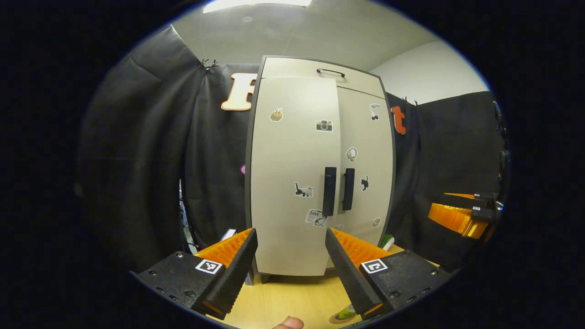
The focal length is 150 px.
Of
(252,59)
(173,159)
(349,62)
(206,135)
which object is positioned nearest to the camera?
(173,159)

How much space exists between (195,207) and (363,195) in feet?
2.568

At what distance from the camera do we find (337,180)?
41.2 cm

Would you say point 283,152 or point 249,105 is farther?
point 249,105

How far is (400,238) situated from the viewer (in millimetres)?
988

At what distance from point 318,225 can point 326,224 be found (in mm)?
27

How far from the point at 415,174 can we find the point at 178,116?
173.9 cm

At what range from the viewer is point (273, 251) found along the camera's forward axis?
40.6 centimetres

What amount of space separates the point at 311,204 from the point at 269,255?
251mm

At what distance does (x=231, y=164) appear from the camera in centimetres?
71.9

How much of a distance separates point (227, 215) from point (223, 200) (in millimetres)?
105

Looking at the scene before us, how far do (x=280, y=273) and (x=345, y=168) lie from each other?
50.1cm

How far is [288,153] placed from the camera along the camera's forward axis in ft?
1.364

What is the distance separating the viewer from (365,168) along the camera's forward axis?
0.468 metres

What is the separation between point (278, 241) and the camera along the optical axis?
408 mm

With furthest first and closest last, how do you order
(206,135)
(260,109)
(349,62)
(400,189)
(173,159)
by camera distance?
(349,62) → (400,189) → (206,135) → (173,159) → (260,109)

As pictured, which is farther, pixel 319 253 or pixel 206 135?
pixel 206 135

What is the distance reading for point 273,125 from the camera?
1.347ft

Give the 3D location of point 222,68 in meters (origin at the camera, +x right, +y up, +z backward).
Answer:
(-0.449, 0.729, -0.659)

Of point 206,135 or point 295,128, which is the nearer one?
point 295,128

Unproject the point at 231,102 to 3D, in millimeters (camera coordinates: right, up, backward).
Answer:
(-326, 402, -675)

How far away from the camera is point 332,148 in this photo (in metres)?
0.422

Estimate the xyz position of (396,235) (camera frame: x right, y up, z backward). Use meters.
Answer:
(1.003, -0.745, -0.991)
